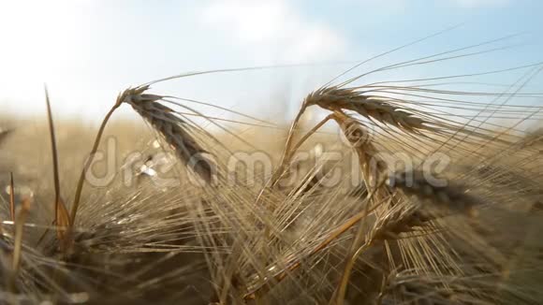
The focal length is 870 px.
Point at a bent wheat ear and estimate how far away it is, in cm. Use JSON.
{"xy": [369, 108], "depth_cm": 46.6}
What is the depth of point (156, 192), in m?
0.458
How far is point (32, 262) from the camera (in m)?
0.374
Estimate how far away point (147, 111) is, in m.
0.425
